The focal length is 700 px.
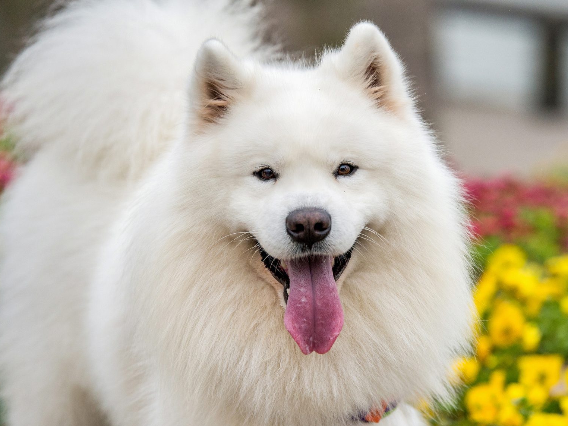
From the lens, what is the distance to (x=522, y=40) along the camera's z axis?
16.5 metres

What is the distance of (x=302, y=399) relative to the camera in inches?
87.9

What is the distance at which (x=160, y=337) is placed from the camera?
90.6 inches

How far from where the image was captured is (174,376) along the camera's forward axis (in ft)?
7.67

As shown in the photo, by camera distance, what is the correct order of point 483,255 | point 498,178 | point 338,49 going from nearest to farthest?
point 338,49, point 483,255, point 498,178

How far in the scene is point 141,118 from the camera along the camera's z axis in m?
2.94

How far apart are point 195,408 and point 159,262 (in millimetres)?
507

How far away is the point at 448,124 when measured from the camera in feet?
33.7

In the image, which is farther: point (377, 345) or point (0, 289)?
point (0, 289)

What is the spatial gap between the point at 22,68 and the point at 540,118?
9.48 m

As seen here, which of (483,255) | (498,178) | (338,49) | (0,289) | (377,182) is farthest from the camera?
(498,178)

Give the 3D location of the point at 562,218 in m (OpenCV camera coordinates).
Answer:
(2.03, 0.04, 5.01)

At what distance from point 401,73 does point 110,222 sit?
1384 millimetres

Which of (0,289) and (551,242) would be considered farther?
(551,242)

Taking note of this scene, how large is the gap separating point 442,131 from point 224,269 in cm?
480

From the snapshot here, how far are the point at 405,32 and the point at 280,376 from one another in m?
4.81

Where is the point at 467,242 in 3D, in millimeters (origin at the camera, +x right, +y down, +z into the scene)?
(654, 105, 2466)

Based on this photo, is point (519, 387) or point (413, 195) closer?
point (413, 195)

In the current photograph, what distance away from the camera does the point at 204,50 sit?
2.17 metres

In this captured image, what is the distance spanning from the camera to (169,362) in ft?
7.62

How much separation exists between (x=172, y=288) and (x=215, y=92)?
2.16 ft

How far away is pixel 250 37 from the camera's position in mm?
3309

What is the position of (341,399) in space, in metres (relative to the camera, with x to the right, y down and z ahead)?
(0.19, 0.60, 2.24)
